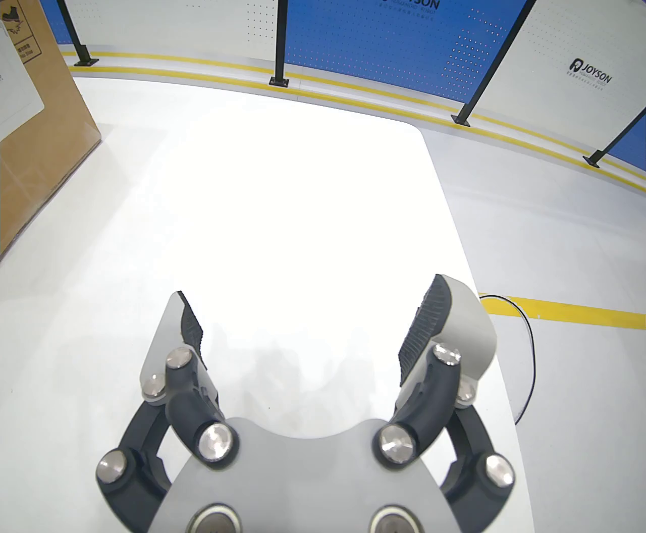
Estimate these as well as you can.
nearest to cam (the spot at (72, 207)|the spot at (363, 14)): the spot at (72, 207)
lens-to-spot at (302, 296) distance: 22 cm
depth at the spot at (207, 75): 172 cm
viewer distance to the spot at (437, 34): 153 cm
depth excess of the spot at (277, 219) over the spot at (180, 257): 4 cm
